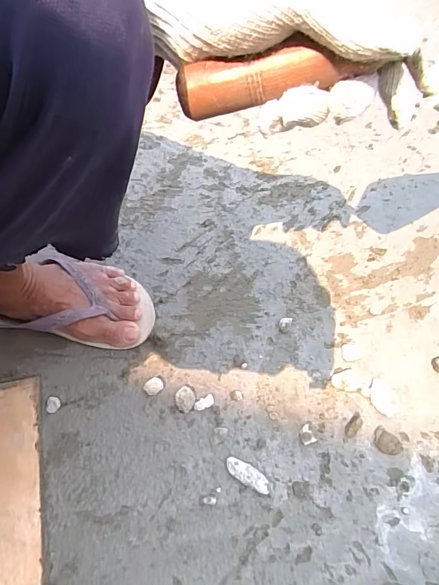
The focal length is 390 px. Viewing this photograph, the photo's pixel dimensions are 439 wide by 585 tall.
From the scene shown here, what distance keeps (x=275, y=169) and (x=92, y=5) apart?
0.47 meters

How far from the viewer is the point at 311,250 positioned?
0.52m

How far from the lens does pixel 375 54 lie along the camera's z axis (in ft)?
0.61

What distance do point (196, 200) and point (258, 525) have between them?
408mm

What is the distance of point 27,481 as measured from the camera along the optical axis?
1.397ft

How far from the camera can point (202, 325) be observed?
19.32 inches

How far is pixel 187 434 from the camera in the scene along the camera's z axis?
17.50 inches

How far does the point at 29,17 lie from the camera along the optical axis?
0.365 ft

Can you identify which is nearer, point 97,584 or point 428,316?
point 97,584

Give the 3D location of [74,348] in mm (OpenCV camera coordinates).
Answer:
(-179, 69, 489)

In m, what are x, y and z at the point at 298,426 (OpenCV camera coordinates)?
(0.088, 0.148, 0.438)

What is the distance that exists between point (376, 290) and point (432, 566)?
286 mm

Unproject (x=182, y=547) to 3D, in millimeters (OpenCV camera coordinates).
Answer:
(-37, 255, 402)

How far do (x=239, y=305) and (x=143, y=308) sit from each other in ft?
0.39

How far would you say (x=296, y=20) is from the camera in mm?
184

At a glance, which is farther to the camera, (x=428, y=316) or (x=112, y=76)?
(x=428, y=316)

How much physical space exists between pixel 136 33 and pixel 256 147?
0.46 meters

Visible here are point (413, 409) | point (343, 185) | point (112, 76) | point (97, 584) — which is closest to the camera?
point (112, 76)

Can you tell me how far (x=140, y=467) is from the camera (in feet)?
1.42

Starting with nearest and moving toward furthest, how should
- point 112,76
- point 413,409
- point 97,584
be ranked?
point 112,76, point 97,584, point 413,409

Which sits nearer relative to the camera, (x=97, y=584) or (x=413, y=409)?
(x=97, y=584)

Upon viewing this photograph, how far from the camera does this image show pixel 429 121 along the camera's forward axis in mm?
588

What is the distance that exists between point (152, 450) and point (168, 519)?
0.07 metres
